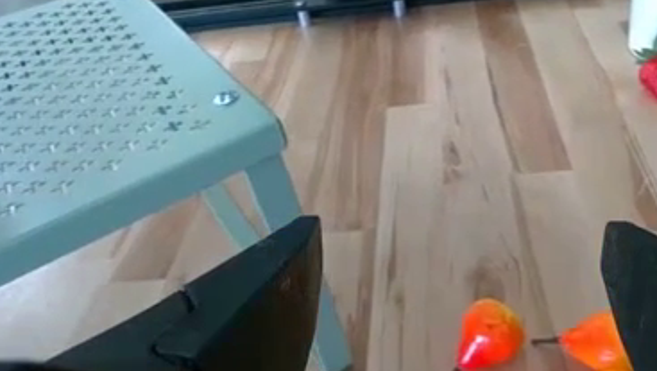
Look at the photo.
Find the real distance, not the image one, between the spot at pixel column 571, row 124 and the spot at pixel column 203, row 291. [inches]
Around 15.5 in
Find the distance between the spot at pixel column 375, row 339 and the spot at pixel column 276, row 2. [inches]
Around 18.7 in
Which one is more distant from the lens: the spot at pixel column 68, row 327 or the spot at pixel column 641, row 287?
The spot at pixel column 68, row 327
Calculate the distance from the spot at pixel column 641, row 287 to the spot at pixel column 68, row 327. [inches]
Around 13.8 in
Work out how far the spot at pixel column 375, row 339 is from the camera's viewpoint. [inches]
Around 12.2 in
